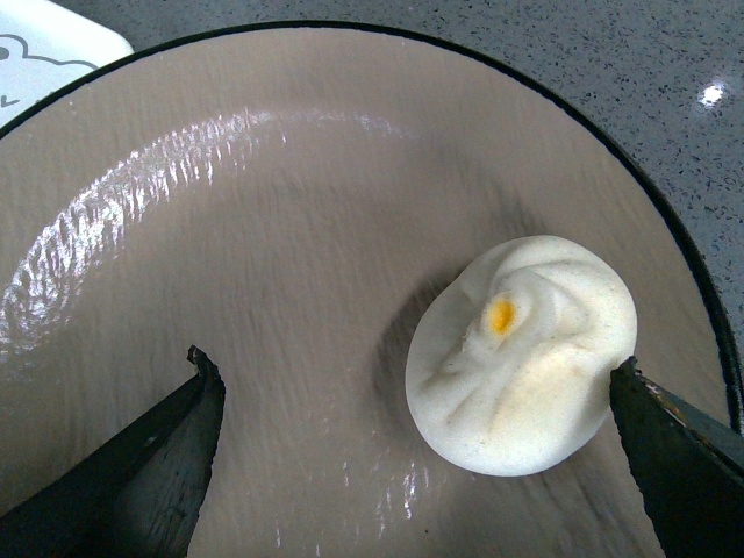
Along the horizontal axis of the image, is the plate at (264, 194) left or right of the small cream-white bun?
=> left
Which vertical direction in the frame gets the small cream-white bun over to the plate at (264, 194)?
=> up
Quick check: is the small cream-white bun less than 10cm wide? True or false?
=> true
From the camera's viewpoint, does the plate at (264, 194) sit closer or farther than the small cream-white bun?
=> farther
